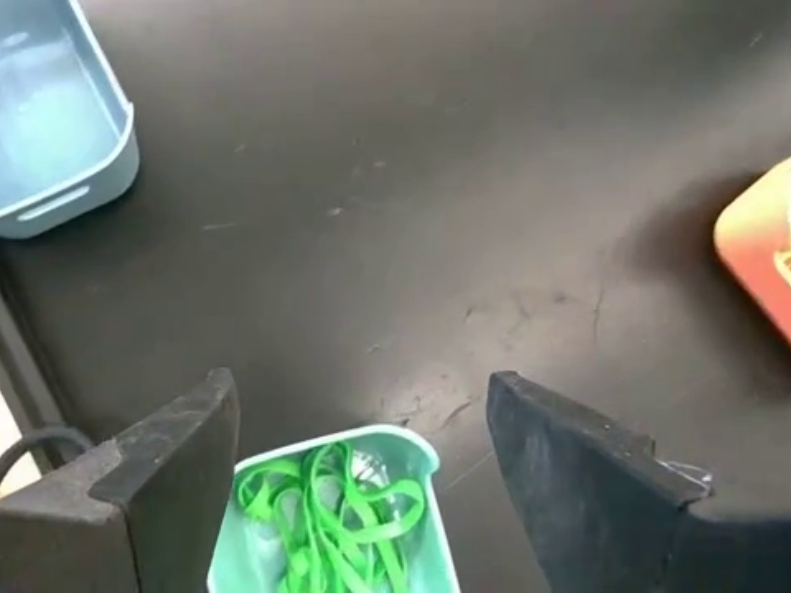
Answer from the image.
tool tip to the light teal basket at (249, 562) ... 182 millimetres
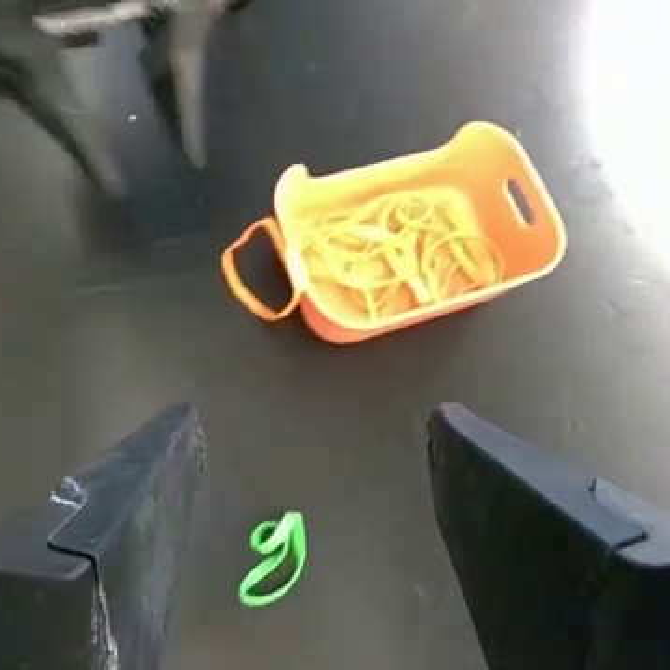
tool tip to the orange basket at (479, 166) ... 324 millimetres
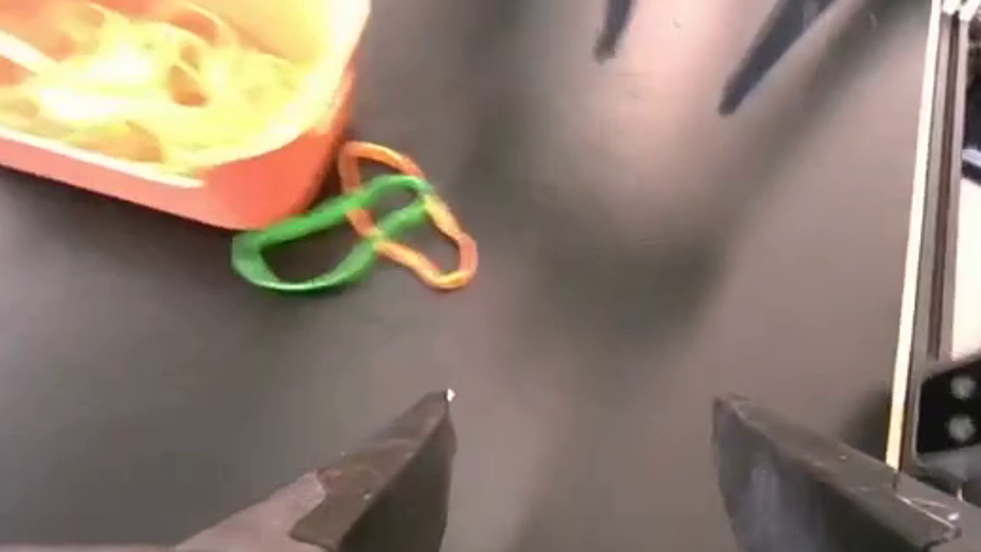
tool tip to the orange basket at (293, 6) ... 215 millimetres
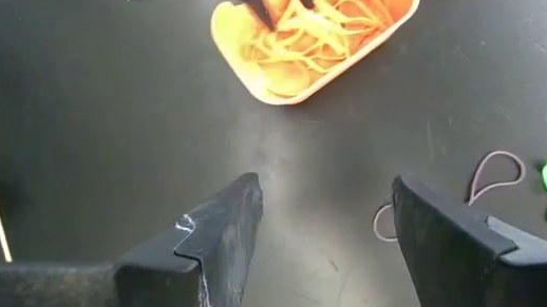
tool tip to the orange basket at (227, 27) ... 232 millimetres
